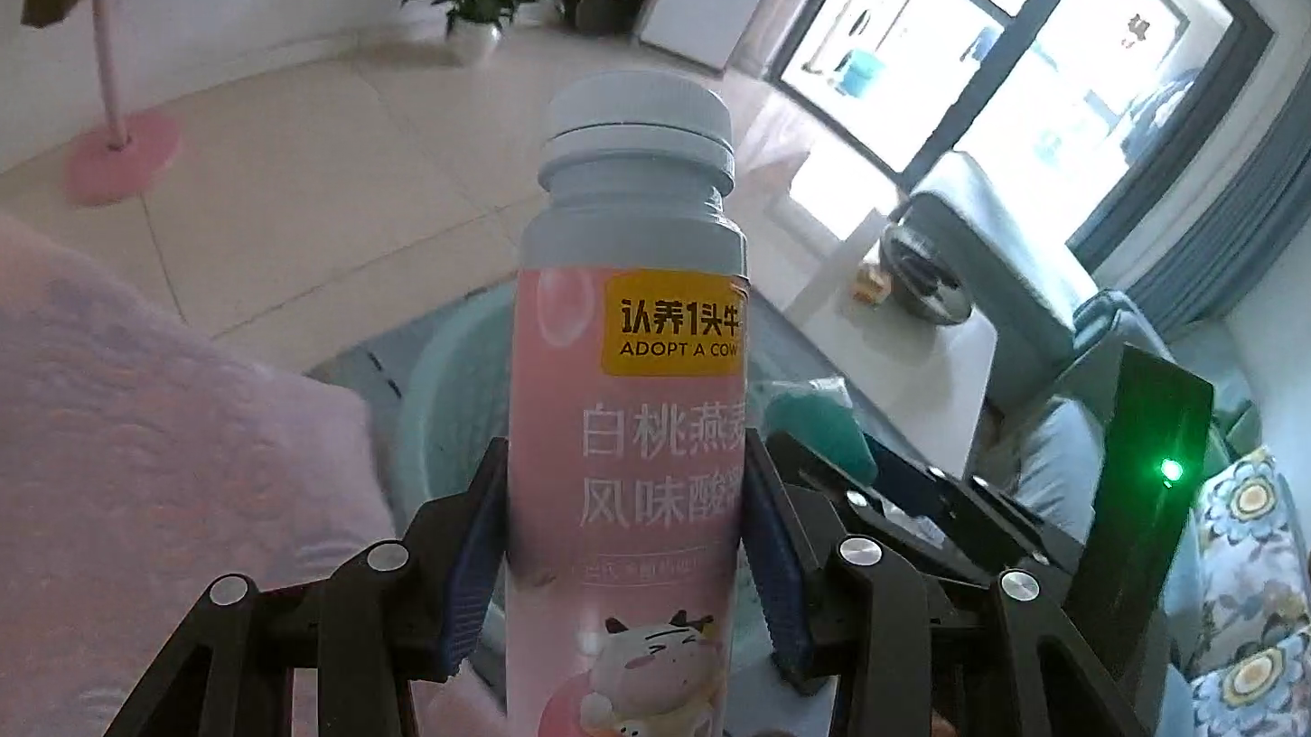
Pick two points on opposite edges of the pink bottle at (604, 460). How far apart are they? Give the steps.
Physical span ≈ 4.1 cm
Opposite edges: (510, 458), (742, 463)
Span in pixels = √((742 − 510)² + (463 − 458)²) = 232 px
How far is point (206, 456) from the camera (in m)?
0.136
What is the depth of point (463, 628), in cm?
7.0
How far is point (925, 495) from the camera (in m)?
0.187
